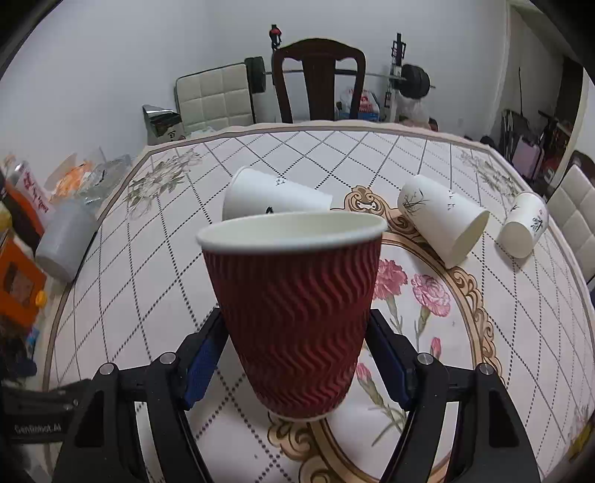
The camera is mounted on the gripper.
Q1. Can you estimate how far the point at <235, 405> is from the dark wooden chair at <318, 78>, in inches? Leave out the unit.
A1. 44.1

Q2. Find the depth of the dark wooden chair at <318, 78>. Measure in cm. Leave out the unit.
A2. 80.4

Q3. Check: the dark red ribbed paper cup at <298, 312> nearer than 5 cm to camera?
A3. No

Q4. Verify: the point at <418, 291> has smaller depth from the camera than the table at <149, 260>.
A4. Yes

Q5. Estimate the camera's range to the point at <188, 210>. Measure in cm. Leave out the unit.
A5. 27.7

